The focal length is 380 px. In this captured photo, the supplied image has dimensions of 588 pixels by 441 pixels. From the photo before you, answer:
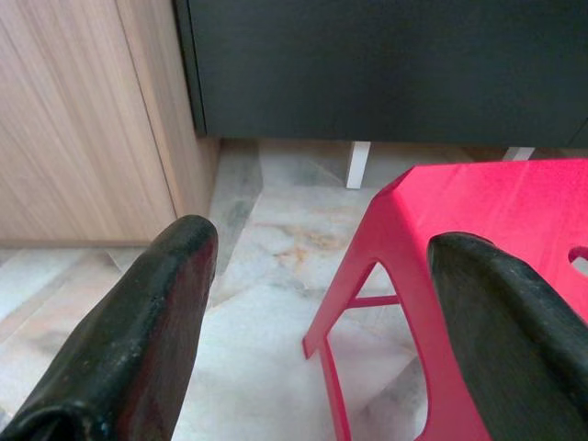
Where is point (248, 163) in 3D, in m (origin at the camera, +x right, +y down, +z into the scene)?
(-0.137, -0.154, 1.038)

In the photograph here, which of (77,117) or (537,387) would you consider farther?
(77,117)

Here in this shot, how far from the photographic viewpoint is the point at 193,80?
0.66 meters

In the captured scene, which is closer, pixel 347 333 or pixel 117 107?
pixel 117 107

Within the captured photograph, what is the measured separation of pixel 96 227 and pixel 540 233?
27.07 inches

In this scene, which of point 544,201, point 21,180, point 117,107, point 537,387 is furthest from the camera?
point 21,180

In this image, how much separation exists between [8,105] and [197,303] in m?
0.58

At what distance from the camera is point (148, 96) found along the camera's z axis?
19.70 inches

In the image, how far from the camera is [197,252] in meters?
0.08

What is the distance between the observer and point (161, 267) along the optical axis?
0.235 feet

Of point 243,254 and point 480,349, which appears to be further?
point 243,254

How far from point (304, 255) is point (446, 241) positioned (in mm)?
742

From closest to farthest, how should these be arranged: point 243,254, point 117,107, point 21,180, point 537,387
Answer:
point 537,387, point 117,107, point 21,180, point 243,254

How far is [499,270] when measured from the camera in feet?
0.24

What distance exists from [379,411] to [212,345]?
1.020ft

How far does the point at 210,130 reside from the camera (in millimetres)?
732

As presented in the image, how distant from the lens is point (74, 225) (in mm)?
681

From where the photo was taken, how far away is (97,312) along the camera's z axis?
0.202 feet

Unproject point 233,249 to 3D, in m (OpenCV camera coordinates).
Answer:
(-0.143, 0.066, 0.831)

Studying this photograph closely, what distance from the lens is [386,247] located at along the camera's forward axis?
351mm

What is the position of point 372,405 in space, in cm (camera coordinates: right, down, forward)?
(12.5, 31.3, 62.7)

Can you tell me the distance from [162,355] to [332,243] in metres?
0.81

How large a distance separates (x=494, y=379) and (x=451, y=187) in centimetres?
29.6
